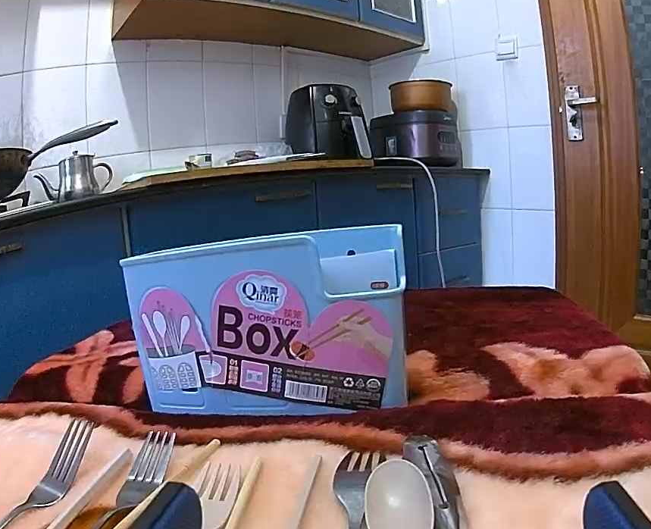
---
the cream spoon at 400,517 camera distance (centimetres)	16.1
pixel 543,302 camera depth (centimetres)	47.2
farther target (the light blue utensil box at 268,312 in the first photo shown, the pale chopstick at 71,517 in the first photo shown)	light blue utensil box
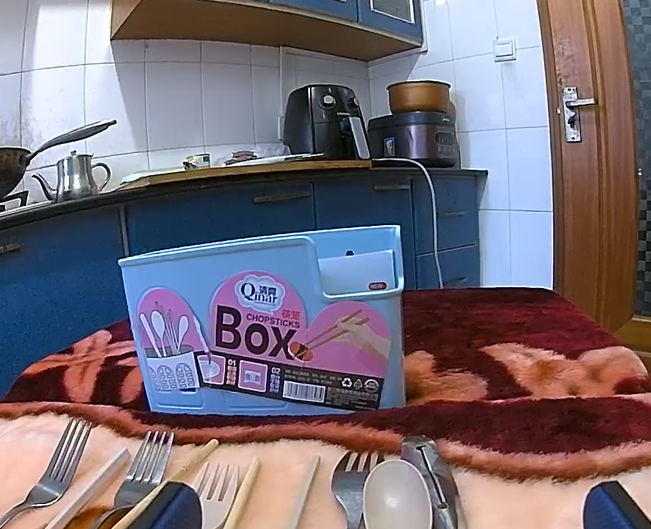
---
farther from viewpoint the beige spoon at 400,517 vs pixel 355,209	pixel 355,209
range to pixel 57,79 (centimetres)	112.0
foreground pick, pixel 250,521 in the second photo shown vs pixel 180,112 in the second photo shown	pixel 250,521 in the second photo shown
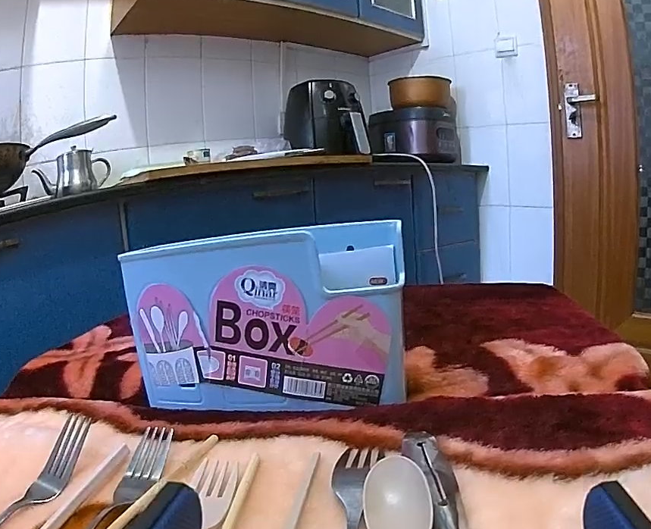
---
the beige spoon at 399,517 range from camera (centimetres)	15.8
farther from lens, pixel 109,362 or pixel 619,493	pixel 109,362
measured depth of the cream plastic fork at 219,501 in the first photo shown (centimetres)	19.2
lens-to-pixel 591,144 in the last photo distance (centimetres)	122.0
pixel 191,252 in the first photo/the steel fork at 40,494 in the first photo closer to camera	steel fork at 40,494 in the first photo
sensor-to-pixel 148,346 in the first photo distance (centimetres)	30.5
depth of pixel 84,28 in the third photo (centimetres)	114.3
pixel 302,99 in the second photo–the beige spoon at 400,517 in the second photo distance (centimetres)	137.9
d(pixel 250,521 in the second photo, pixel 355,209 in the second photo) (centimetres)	108.0
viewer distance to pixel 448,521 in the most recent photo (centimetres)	15.1
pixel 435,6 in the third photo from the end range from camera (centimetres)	162.4
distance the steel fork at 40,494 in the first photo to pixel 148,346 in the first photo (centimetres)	12.7
